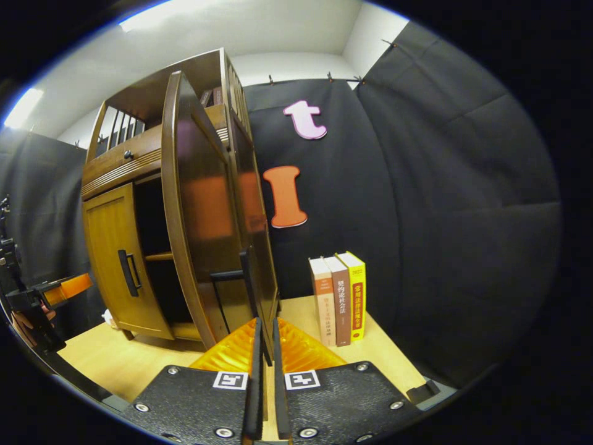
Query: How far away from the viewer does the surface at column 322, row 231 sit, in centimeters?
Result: 95.3 centimeters.
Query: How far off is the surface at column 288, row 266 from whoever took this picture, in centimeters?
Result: Its depth is about 95.1 centimeters.
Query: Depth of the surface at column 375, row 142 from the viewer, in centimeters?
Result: Looks like 92.6 centimeters.
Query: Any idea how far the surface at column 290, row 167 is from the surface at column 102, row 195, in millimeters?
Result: About 809 millimeters.
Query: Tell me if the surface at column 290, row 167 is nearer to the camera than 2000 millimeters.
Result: Yes
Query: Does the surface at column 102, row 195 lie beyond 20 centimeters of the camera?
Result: Yes
